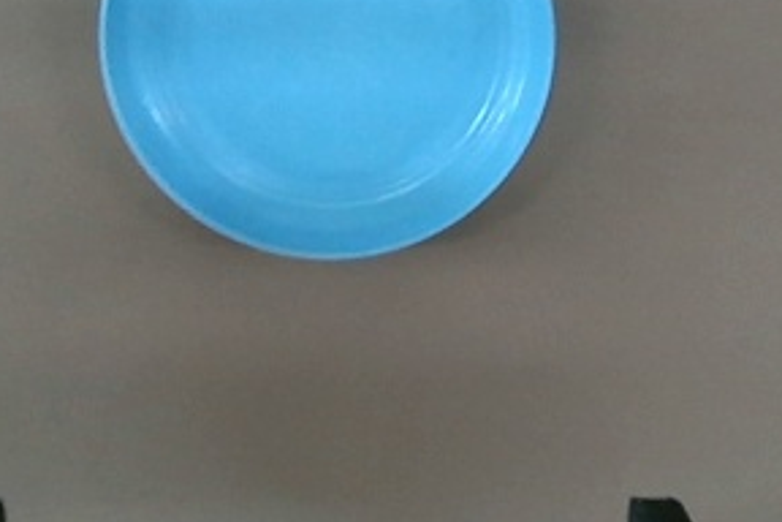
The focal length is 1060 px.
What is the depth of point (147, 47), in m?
0.466
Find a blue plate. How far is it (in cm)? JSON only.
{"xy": [327, 9], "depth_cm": 47.2}
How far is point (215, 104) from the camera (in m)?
0.481
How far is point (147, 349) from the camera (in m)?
0.526
